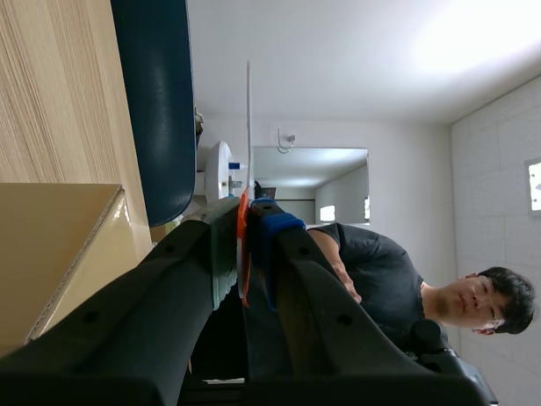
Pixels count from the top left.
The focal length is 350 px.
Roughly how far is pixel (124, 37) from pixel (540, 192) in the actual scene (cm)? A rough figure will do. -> 220 cm
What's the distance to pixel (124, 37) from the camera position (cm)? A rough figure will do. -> 47 cm
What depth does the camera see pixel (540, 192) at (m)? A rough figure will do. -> 1.85 m
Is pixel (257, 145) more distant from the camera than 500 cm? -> No
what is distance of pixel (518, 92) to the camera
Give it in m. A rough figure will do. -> 2.04 m
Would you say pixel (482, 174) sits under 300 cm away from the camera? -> Yes
